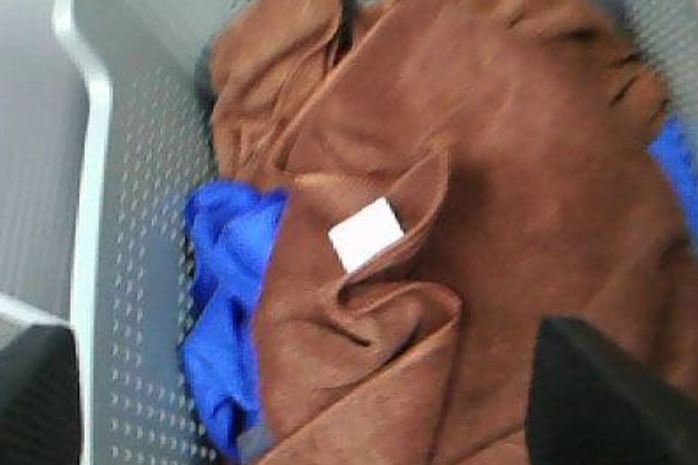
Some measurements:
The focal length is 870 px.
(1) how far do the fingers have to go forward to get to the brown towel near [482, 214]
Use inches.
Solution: 10.5
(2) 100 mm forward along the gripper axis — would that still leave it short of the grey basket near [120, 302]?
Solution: yes
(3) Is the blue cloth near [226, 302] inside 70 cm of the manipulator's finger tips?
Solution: yes
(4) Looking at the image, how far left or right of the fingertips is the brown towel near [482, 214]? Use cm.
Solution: right: 8.8
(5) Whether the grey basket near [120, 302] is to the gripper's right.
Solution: no
